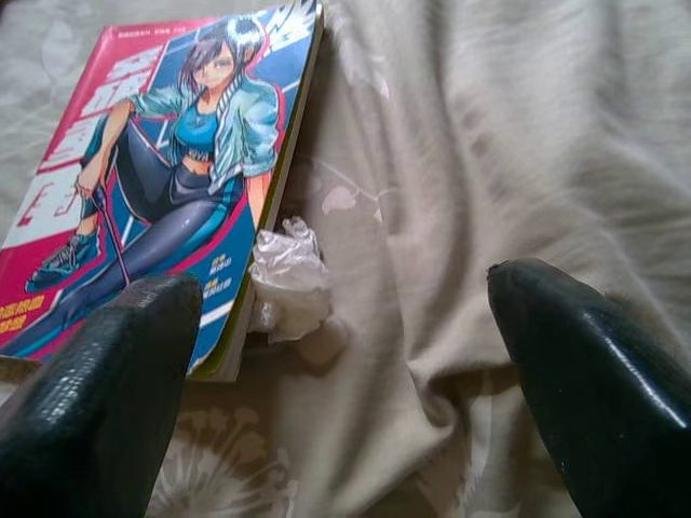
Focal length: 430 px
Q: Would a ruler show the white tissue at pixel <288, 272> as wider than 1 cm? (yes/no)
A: yes
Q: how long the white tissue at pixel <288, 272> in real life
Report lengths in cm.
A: I'd say 5.2 cm.
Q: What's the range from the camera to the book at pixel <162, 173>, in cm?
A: Depth: 20.2 cm.
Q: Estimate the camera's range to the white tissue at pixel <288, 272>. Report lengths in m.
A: Depth: 0.173 m.
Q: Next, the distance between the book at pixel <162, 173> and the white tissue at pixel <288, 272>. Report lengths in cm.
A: Roughly 8.4 cm in a straight line.
